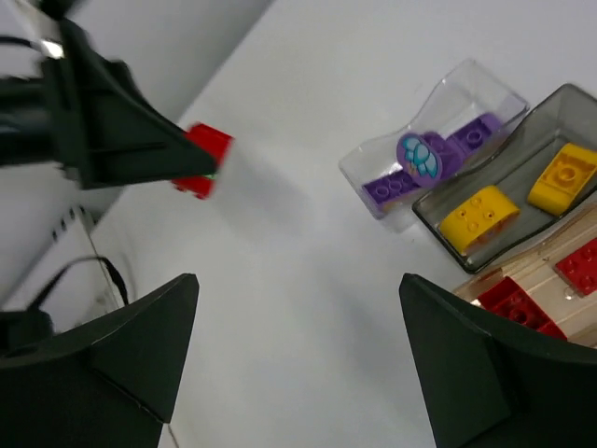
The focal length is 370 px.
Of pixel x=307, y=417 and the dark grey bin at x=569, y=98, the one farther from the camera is pixel x=307, y=417.
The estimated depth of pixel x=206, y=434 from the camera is 17.0 in.
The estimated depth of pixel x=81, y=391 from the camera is 2.8 in.
